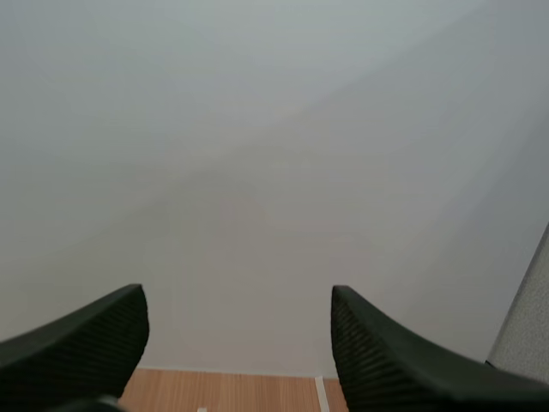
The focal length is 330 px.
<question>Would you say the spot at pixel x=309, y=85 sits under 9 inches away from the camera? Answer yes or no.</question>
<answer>No</answer>
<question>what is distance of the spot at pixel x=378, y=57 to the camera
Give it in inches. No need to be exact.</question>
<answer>Around 13 inches</answer>
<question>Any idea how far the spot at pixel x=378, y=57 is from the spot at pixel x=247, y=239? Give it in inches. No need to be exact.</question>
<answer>Around 10 inches</answer>
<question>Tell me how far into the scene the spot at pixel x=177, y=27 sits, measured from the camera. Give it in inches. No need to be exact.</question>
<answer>Around 12 inches</answer>
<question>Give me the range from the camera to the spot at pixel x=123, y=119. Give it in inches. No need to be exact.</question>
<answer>Around 13 inches</answer>
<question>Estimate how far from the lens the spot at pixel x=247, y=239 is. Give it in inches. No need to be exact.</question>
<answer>Around 16 inches</answer>
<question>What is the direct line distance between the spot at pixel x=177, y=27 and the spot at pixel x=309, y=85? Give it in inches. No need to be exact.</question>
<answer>Around 5 inches</answer>
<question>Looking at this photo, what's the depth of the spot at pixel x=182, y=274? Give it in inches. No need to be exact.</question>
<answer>Around 16 inches</answer>
